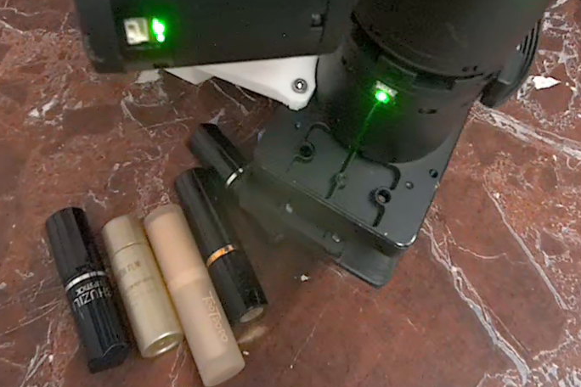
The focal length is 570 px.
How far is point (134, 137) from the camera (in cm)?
33.4
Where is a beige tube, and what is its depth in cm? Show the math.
Position in the image: (211, 340)
Endpoints: (158, 209), (227, 380)
Span in pixels = √((227 - 158)² + (380 - 209)²) = 184 px
Actual span ≈ 8.5 cm
Depth = focal length × actual span / span in pixels = 570 × 8.5 / 184 = 26.3 cm
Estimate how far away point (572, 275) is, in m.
0.296
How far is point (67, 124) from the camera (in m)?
0.337
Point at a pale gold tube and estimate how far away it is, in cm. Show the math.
Position in the image: (143, 291)
Endpoints: (118, 217), (164, 352)
Span in pixels = √((164 - 118)² + (352 - 217)²) = 143 px
Actual span ≈ 6.6 cm
Depth = focal length × actual span / span in pixels = 570 × 6.6 / 143 = 26.3 cm
